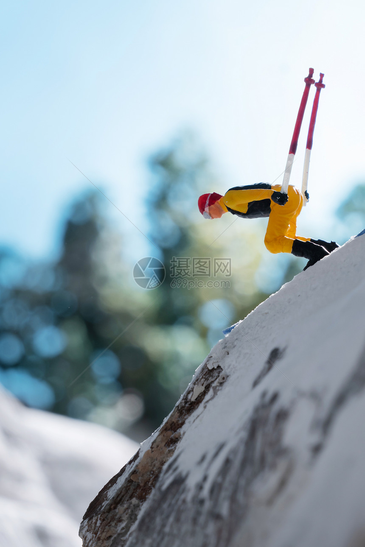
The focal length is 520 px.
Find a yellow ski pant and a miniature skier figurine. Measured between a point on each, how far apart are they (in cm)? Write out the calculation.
Yellow ski pant: pixel (284, 223), depth ≈ 6.5 cm
Miniature skier figurine: pixel (278, 198), depth ≈ 6.4 cm
Gap across the image ≈ 0.3 cm
Depth gap = 6.5 − 6.4 = 0.1 cm
Distance = √(gap across the image² + depth gap²) = √(0.3² + 0.1²) = 0.3 cm
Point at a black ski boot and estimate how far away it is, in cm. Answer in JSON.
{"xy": [308, 252], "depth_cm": 6.0}
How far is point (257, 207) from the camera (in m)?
0.07
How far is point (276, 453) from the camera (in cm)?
3.8
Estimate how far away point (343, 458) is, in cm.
3.6
